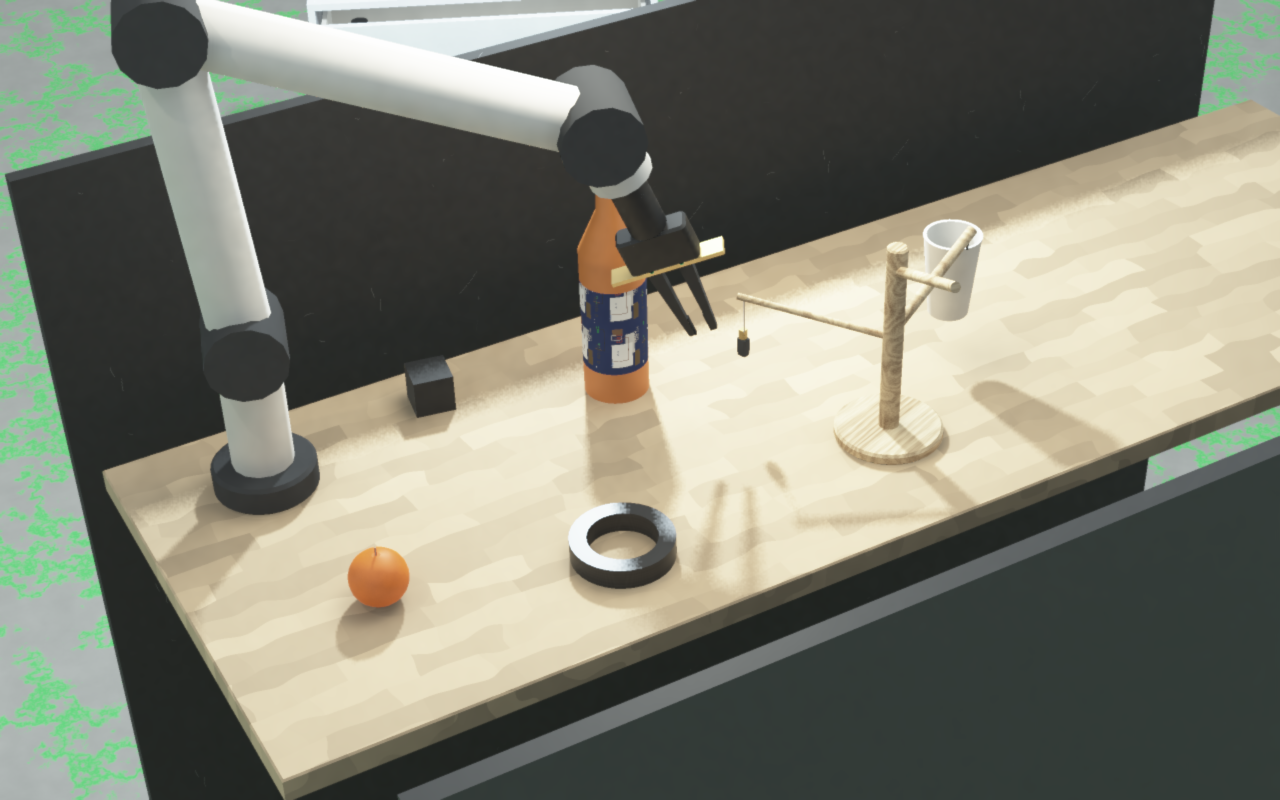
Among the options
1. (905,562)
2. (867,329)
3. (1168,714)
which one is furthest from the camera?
(905,562)

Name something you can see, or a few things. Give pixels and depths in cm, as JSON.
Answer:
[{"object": "block", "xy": [430, 386], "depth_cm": 238.5}, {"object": "cup", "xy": [958, 271], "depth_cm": 235.5}]

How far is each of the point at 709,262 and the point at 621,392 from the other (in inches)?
16.66

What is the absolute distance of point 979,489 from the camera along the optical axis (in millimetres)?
2268

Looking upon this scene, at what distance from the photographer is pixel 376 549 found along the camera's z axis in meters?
2.123

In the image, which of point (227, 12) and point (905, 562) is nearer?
point (227, 12)

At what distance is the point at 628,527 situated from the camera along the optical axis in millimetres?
2223

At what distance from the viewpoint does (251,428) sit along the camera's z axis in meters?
2.222

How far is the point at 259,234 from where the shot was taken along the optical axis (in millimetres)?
2411

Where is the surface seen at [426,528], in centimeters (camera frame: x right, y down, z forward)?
(-22.8, 13.7, 223.9)

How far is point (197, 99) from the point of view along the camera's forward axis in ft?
6.571

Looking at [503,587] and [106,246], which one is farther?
[106,246]

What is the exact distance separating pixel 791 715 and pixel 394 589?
59.4cm

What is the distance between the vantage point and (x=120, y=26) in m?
1.924

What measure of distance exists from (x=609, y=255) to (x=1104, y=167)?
2.822ft

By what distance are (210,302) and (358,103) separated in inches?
10.65

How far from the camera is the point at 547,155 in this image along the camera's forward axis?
2.557 metres

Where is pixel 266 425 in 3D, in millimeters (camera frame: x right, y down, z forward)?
(-397, 27, 2226)
